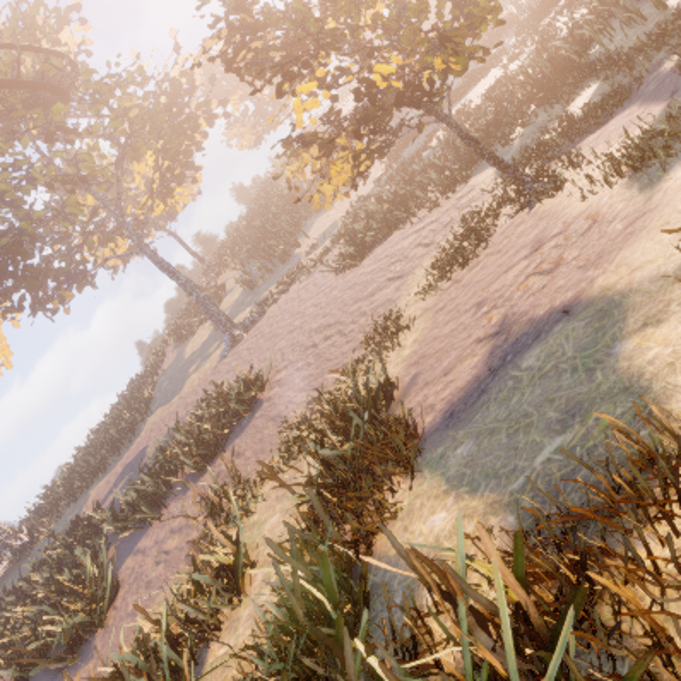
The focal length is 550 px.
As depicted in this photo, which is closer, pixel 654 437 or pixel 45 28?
pixel 654 437

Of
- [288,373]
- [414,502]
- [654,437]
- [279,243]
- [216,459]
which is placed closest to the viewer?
[654,437]

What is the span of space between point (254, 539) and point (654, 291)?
7.59 meters

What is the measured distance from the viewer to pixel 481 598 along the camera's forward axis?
3052 mm

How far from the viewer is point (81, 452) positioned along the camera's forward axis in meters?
34.1

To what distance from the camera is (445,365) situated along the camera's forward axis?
8562 millimetres

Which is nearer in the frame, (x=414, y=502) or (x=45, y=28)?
(x=414, y=502)

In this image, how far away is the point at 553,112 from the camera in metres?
14.0

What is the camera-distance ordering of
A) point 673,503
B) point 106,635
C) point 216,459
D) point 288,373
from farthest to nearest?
point 288,373 > point 216,459 > point 106,635 > point 673,503

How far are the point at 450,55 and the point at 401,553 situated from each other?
845cm

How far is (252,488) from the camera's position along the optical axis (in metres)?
11.9

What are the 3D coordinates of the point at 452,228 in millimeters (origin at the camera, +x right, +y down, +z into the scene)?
(2661, -2781, 13297)

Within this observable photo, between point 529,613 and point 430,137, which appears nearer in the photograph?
point 529,613

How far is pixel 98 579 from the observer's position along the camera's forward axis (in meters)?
12.6

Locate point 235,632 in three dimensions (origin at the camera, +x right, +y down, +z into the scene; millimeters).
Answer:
(-1453, 3806, 7834)

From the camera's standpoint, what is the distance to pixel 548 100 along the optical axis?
14.5 metres

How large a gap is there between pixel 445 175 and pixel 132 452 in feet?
61.4

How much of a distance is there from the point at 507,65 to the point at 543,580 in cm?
2472

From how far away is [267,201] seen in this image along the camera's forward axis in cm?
4384

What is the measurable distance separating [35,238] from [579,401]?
23.3 metres

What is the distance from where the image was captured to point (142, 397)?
32593 millimetres

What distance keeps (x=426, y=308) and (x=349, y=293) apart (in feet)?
15.6

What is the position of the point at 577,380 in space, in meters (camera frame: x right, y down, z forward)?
(2.12, 0.31, 5.30)
